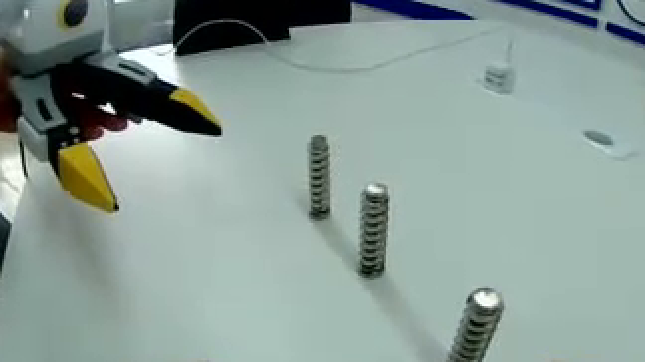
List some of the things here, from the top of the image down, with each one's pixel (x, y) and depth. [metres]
white power adapter: [498, 78], 0.553 m
metal spring: [319, 150], 0.268 m
metal spring: [375, 211], 0.223 m

